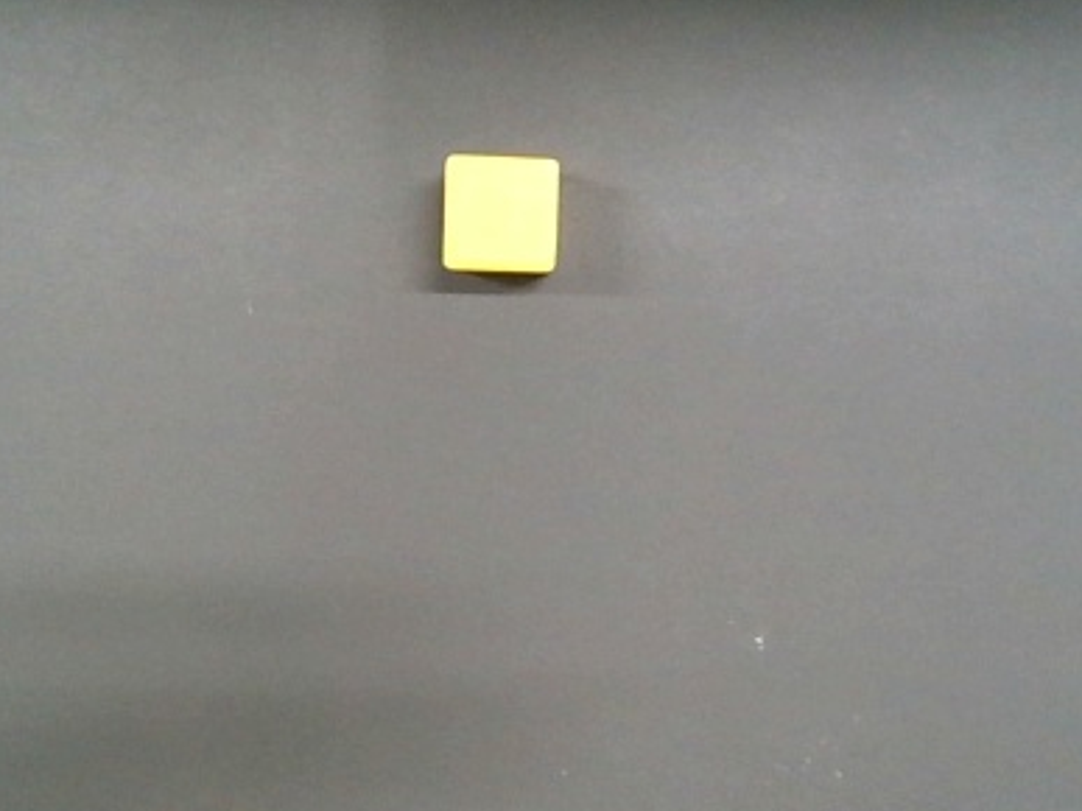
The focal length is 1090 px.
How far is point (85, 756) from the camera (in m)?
0.583
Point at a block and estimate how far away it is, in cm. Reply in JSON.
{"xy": [499, 219], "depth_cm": 48.5}
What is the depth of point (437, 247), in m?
0.533
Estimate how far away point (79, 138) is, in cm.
53.1
